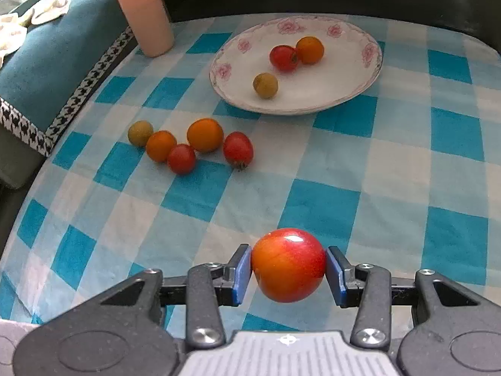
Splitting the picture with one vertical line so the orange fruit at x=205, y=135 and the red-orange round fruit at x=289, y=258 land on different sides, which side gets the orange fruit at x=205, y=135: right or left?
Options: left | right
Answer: left
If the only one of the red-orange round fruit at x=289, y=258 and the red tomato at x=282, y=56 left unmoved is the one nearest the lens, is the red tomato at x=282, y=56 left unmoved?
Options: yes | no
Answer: no
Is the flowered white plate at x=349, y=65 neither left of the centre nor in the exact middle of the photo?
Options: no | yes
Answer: yes
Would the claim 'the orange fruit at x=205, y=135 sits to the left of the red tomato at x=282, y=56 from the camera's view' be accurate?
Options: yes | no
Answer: yes
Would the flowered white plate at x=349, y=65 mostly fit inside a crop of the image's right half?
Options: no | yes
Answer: yes
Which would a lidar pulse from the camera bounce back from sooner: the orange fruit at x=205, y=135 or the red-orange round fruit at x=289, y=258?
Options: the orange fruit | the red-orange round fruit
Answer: the red-orange round fruit
